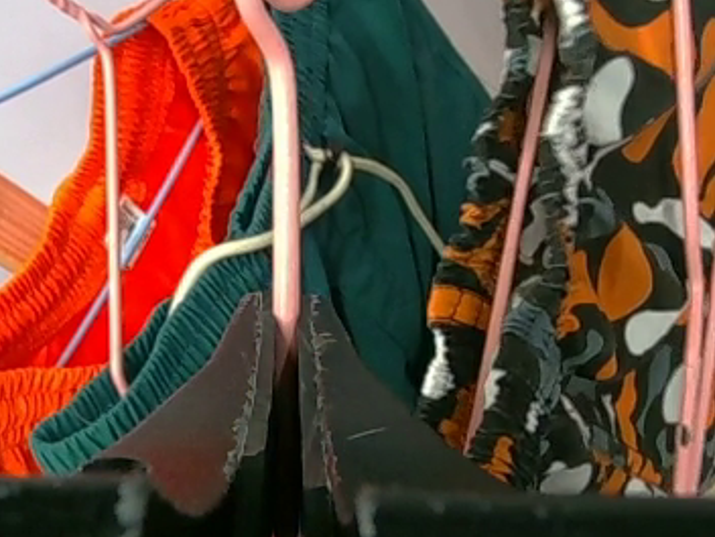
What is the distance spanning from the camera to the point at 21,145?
796 millimetres

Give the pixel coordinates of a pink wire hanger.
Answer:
(287,104)

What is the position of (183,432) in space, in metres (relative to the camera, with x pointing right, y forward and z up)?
(-0.019, 0.085, -0.018)

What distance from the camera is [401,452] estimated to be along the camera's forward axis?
8.5cm

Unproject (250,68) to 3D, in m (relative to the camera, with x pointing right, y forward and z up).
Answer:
(-0.057, 0.417, 0.105)

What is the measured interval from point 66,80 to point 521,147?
0.583m

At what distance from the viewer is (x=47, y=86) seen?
2.379 ft

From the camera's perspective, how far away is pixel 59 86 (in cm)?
72.6

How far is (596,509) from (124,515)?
21mm

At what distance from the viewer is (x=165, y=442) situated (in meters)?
0.082

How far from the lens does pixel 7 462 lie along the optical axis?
0.343 m

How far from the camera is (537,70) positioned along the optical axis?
25.2 cm

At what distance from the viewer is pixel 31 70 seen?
0.704 meters
